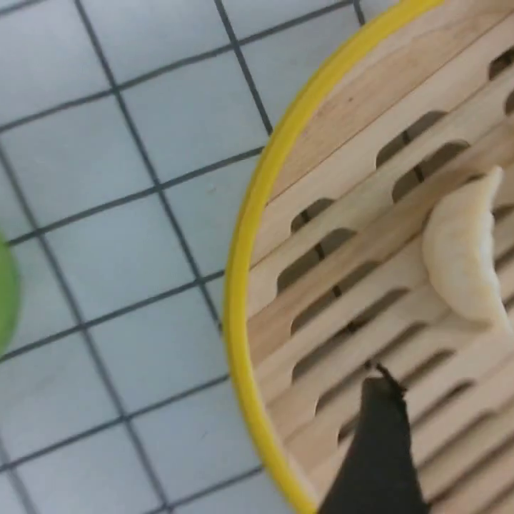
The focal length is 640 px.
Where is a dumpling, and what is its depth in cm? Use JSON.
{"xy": [458, 241], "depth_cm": 22.5}
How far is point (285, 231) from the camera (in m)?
0.231
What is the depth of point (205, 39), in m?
0.251
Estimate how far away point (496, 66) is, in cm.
24.2
